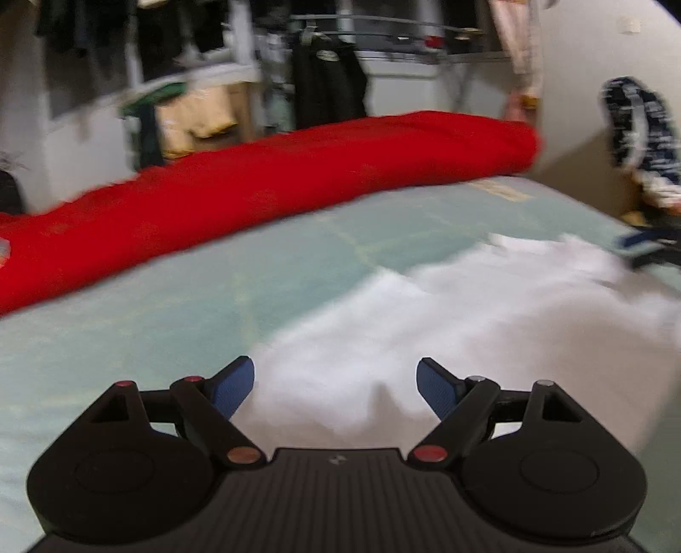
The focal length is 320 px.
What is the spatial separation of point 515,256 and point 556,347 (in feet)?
0.520

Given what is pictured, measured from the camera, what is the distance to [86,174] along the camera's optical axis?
163.7 cm

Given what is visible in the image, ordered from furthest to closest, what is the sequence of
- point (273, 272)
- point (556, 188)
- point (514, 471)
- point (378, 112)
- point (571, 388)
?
point (378, 112) > point (556, 188) > point (273, 272) > point (571, 388) > point (514, 471)

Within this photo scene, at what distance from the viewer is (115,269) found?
443mm

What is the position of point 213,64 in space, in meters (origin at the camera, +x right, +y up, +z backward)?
(-0.870, 1.576, -1.722)

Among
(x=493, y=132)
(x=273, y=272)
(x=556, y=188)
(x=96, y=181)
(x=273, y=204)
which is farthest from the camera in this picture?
(x=96, y=181)

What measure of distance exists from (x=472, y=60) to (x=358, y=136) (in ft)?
6.316

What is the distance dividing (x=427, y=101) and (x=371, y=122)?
1.951 meters

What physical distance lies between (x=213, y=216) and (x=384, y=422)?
1.401 feet

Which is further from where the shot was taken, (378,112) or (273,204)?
(378,112)

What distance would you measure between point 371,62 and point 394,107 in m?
0.424

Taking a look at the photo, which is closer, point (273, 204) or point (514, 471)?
point (514, 471)

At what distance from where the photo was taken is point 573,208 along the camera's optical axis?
0.527m

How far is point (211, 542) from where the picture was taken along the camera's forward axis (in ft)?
0.116

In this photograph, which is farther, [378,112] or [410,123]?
[378,112]

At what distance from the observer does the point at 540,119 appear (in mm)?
1377

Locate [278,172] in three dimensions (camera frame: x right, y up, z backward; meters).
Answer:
(-0.103, 0.205, -0.534)

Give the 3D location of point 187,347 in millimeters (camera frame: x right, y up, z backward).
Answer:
(-151, -61, -294)

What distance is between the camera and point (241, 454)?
61mm

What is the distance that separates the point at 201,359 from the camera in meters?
0.277

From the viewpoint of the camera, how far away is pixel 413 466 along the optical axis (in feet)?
0.194

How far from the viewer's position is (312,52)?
115.7 cm

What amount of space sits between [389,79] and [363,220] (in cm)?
226.4
